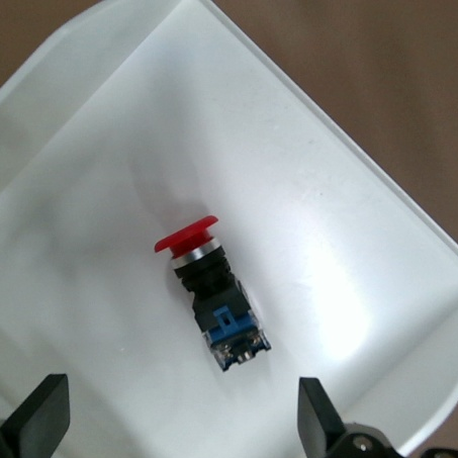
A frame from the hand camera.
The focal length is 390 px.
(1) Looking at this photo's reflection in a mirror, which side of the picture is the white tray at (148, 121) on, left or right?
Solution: Right.
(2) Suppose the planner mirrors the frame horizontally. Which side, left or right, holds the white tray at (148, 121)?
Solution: Right.
